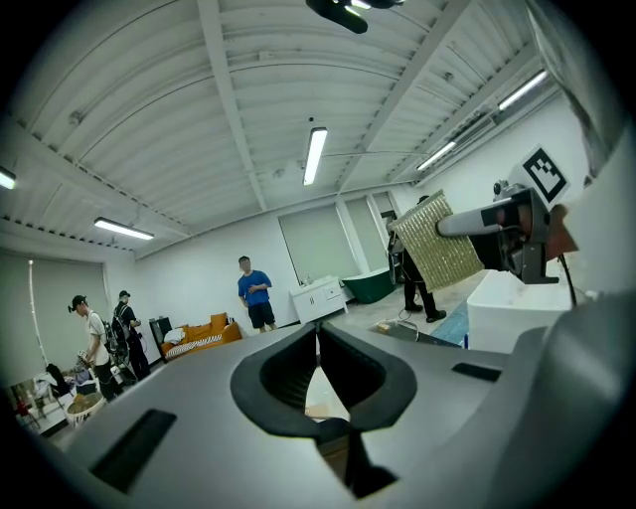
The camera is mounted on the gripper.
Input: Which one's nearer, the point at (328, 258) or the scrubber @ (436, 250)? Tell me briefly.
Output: The scrubber @ (436, 250).
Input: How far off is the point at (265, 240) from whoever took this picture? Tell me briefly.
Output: Roughly 3.38 metres.
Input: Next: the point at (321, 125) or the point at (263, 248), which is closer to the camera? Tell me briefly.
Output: The nearer one is the point at (321, 125).
